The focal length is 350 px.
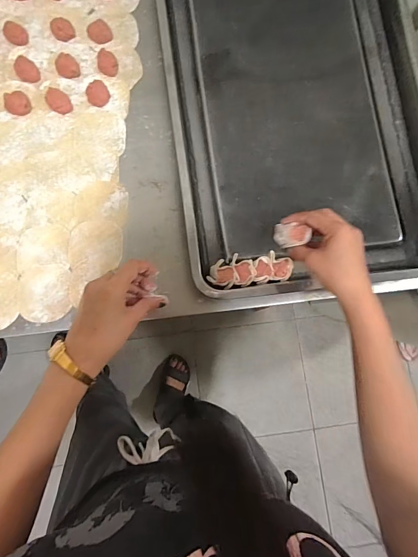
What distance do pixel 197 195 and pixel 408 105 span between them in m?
0.366

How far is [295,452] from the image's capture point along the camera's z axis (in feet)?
4.218

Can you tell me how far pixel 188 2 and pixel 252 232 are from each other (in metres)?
0.402

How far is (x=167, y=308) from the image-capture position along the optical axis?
505 mm

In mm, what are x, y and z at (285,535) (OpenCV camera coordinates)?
(41, 143, 203)

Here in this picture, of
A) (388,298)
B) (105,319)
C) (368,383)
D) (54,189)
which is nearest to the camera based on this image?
(105,319)

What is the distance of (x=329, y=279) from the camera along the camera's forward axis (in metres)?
0.401

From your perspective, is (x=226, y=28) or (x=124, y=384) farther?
(x=124, y=384)

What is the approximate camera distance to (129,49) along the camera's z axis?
536mm

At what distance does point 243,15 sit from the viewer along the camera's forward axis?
0.586 metres

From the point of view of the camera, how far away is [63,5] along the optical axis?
529 millimetres

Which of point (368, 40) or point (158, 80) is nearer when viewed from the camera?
point (158, 80)

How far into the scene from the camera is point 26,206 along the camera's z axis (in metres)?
0.482

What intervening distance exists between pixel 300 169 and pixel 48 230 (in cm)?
39.6

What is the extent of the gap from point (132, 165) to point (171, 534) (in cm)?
45.6

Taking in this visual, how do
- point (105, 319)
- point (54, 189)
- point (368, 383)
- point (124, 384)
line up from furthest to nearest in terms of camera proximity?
point (124, 384)
point (54, 189)
point (368, 383)
point (105, 319)

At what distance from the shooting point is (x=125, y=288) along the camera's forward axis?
363 millimetres

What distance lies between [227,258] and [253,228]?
65 mm

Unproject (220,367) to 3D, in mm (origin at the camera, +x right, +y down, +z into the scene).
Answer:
(37, 330, 1317)

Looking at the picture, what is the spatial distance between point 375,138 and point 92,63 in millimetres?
465

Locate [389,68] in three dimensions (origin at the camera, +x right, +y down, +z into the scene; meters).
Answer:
(0.289, -0.343, 0.589)

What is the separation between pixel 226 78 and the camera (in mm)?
559

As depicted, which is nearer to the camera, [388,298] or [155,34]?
[155,34]
